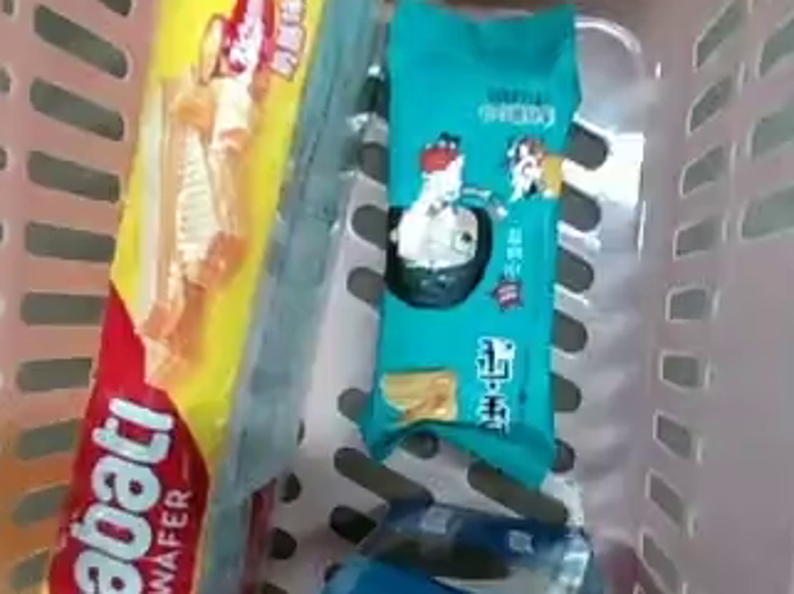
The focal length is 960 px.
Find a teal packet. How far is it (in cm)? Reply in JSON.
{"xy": [483, 87], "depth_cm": 24.8}
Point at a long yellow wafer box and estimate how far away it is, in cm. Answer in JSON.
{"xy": [268, 21], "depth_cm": 18.8}
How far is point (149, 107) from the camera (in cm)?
19.1
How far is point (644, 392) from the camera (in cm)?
28.3
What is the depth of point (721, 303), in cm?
21.4
